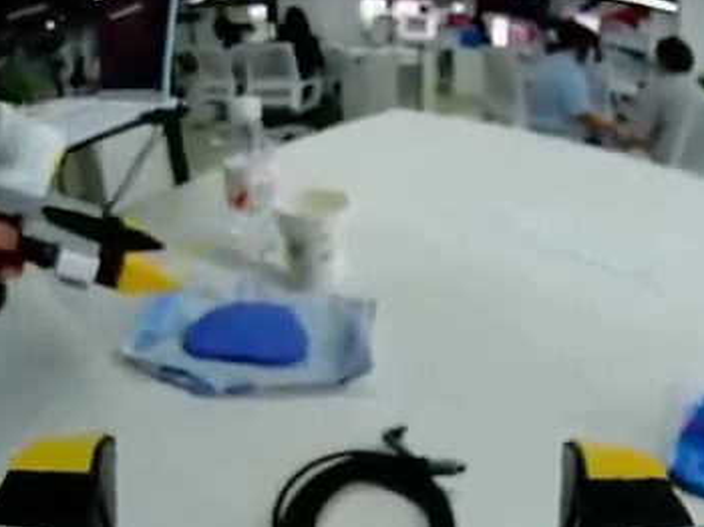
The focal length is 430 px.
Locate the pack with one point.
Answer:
(252, 338)

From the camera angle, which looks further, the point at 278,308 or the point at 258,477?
the point at 278,308

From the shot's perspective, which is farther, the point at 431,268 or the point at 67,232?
the point at 431,268

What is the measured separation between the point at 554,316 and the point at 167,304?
1.195 feet

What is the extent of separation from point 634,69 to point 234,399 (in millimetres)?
6091

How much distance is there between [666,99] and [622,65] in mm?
4092

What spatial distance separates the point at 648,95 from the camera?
1531 mm

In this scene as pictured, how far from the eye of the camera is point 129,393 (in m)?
0.30

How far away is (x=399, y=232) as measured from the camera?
52.2 centimetres

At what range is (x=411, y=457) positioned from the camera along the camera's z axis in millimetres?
240

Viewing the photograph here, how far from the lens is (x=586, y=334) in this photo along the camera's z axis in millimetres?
347

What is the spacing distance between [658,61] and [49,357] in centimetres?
237.5

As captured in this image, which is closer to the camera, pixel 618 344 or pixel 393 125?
pixel 618 344

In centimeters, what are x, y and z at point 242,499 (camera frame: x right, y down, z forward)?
(-6.5, 14.6, 22.7)

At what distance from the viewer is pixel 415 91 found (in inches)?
145.78

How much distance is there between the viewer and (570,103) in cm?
185.9

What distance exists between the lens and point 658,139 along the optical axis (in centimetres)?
143.6

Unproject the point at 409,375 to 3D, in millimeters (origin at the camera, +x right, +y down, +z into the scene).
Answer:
(45, 86, 319)
